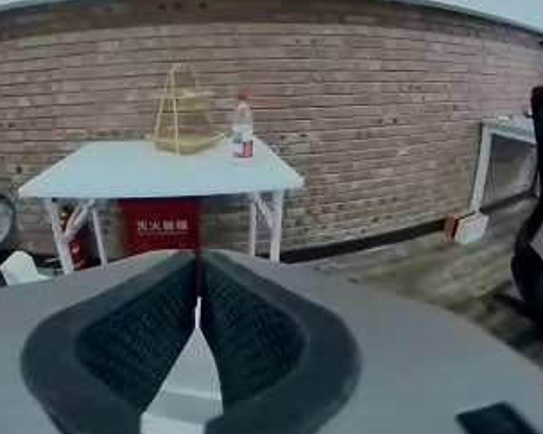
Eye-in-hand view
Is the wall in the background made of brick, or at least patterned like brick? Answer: Yes, it is.
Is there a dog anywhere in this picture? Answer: No, there isn't.
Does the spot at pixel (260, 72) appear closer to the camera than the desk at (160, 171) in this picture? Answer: No
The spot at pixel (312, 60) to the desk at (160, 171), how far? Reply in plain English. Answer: It's about 890 millimetres.
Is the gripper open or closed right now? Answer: The gripper looks closed, with its two fingers meeting at the tips.
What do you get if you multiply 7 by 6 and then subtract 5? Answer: 37
